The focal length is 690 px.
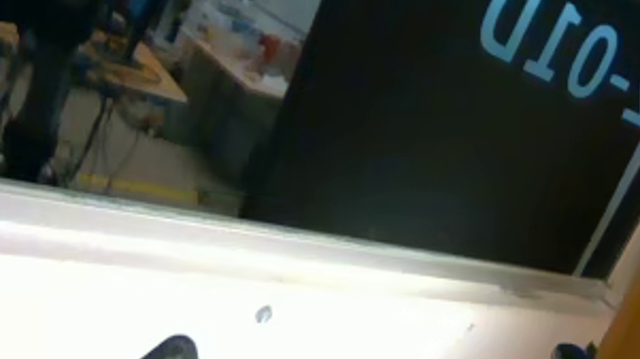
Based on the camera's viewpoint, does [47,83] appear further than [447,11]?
No

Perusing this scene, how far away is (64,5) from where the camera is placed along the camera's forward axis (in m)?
0.487

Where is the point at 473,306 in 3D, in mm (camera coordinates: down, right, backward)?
(142, 171, -767)

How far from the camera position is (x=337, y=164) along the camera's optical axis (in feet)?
2.157

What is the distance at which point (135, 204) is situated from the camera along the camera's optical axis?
0.564 meters

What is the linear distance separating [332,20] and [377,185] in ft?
0.606

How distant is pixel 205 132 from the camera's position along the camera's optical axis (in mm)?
578

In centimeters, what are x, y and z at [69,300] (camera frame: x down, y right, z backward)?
(8.6, -17.8, -52.0)

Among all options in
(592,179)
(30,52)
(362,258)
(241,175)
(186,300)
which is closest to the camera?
(30,52)

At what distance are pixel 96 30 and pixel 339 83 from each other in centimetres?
21.1

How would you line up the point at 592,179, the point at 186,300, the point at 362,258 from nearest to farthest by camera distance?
the point at 186,300 → the point at 362,258 → the point at 592,179

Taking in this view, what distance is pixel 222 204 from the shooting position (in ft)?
2.023

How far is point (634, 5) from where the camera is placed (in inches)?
29.80

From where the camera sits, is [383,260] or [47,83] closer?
[47,83]

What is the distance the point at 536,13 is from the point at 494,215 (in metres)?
0.242

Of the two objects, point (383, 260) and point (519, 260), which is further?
point (519, 260)

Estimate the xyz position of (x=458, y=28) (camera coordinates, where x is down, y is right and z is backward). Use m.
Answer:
(-0.146, 0.134, -0.651)

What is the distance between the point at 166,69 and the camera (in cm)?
54.1

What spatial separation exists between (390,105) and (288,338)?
23.6cm

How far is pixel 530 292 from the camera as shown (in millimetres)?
859

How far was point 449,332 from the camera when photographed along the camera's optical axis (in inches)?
30.13

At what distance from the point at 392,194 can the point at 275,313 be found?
6.82 inches

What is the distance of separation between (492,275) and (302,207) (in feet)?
0.966
